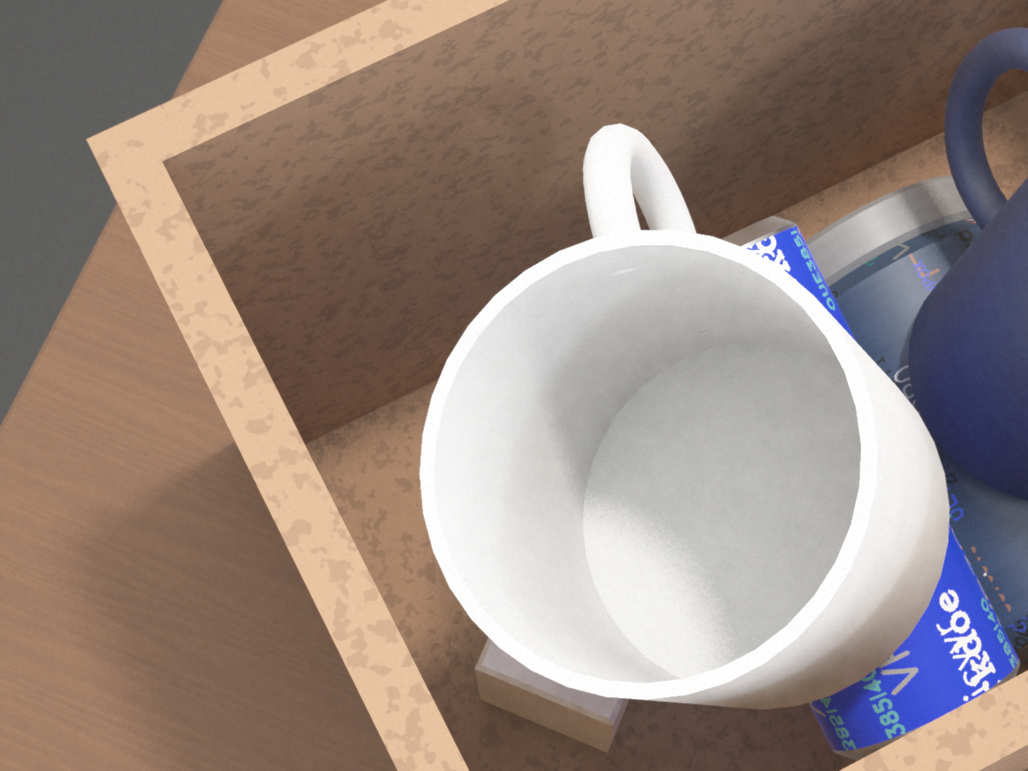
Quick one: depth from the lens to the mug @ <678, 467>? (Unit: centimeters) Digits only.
50.3

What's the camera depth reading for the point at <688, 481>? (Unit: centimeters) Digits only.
50.2

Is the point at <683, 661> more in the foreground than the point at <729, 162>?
Yes.

